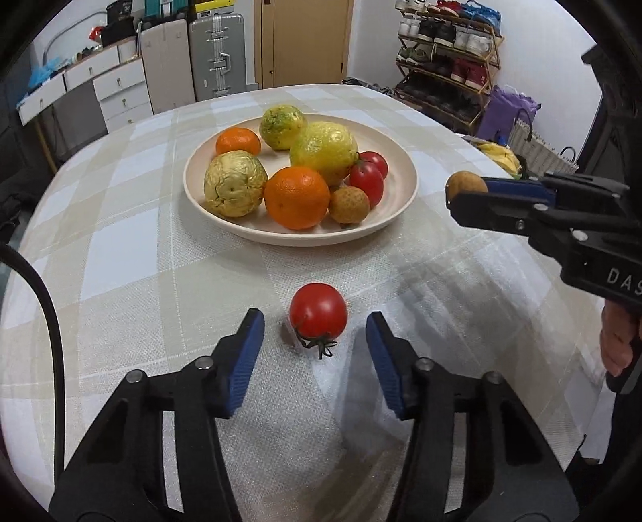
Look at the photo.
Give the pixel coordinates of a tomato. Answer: <318, 310>
